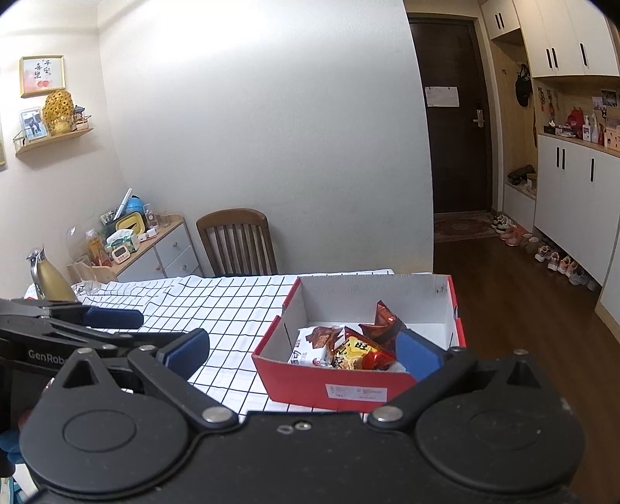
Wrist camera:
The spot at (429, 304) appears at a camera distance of 18.2 in.
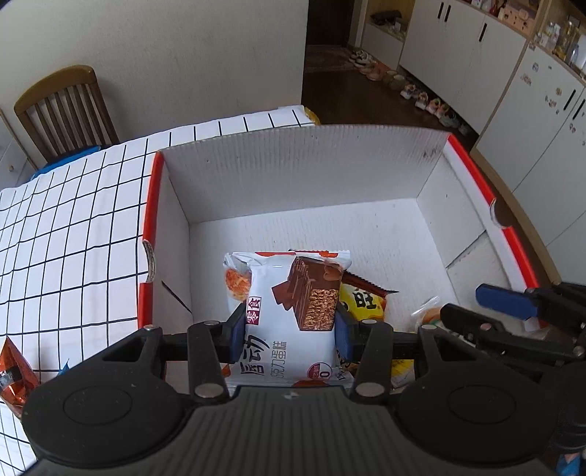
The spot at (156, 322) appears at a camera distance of 5.4 in.
